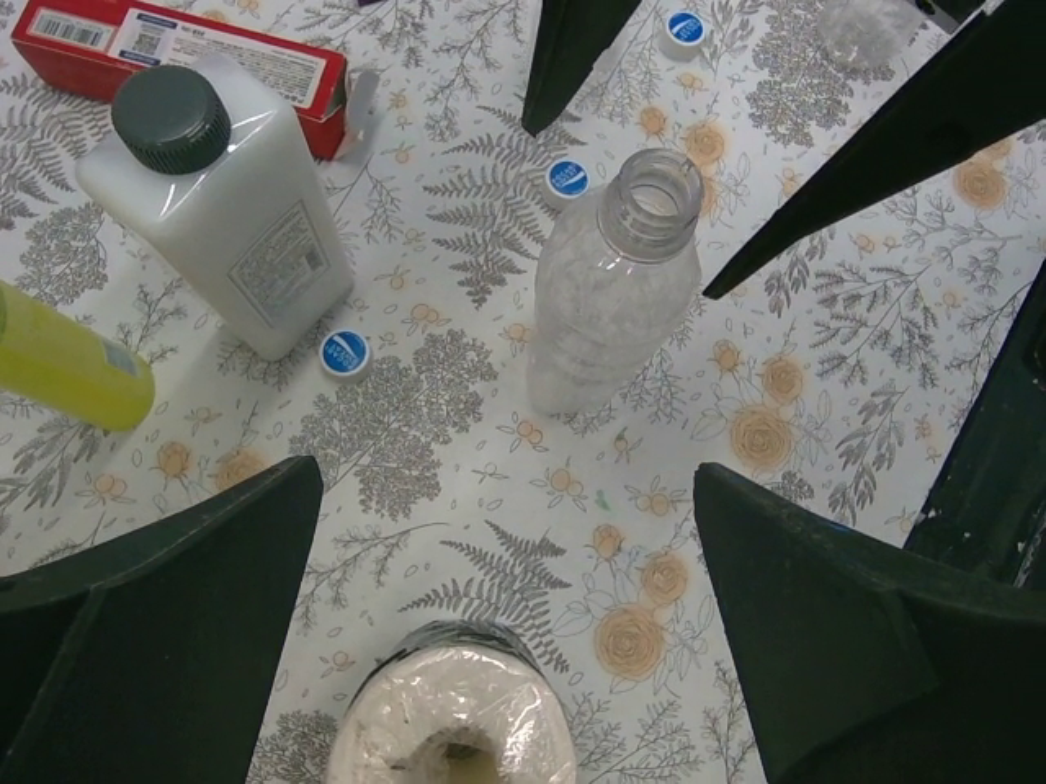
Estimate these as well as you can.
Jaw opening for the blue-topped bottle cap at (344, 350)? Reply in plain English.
Maybe 2.8 centimeters.
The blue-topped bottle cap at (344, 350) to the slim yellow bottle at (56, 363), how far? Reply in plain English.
Roughly 13.7 centimeters in a straight line.
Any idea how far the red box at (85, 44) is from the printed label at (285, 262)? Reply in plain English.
The distance is about 20.9 centimeters.
